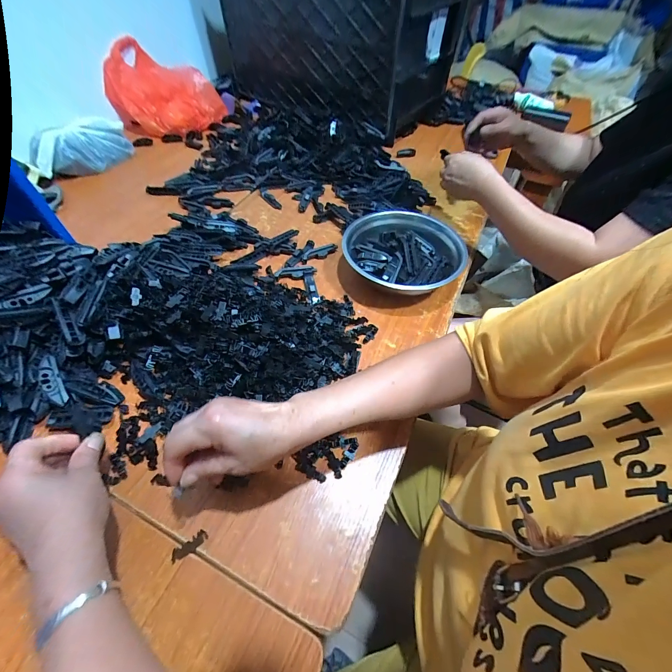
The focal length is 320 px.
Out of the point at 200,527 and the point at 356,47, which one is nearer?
the point at 200,527

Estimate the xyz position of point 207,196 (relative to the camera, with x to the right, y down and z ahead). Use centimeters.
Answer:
(-28.3, -30.6, 70.9)

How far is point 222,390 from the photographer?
415 mm

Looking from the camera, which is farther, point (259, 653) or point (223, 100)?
point (223, 100)

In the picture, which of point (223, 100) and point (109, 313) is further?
point (223, 100)

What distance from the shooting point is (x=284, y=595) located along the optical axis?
1.008 ft

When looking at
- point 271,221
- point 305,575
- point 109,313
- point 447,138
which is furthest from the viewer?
point 447,138

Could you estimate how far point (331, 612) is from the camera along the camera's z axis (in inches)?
11.82

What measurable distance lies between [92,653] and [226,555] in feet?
0.410

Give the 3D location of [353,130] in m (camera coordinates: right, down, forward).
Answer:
(0.049, -0.576, 0.904)

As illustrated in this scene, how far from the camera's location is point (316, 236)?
64.9 centimetres

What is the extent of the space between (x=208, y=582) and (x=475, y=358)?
0.342m

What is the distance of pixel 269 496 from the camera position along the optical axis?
1.168ft

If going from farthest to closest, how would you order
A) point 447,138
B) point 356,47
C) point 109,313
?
1. point 447,138
2. point 356,47
3. point 109,313

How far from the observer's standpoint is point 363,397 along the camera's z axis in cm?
32.4

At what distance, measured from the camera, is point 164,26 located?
1.041 m

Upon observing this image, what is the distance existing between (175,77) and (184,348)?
1.009 metres

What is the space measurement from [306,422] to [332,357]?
6.01 inches

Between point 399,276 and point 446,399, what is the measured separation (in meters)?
0.249

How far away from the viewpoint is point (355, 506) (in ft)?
1.159

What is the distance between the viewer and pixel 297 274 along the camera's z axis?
567 millimetres

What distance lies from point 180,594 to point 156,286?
1.169 feet

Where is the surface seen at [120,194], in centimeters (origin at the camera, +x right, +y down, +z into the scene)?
(-49.2, -32.3, 73.6)
